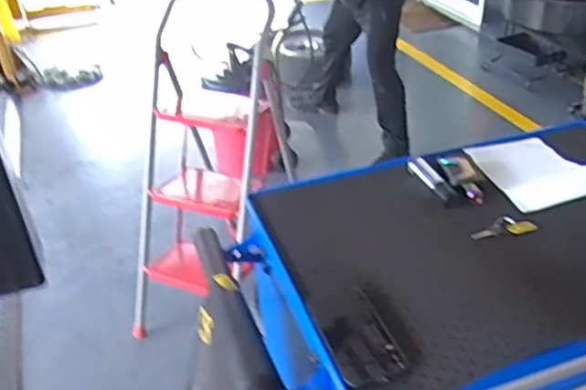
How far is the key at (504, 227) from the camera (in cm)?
88.7
